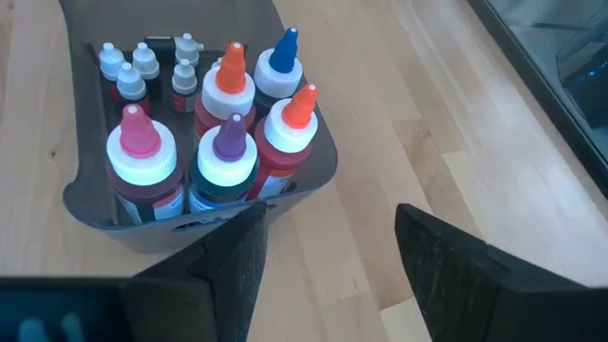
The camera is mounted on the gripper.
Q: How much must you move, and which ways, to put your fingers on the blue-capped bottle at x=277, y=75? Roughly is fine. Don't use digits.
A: Twenty-six millimetres to the left, forty-four millimetres up, ninety-two millimetres forward
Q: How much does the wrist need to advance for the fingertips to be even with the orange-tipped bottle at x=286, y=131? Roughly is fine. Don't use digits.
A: Fifty-three millimetres
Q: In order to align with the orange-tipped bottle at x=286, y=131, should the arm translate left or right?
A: Left
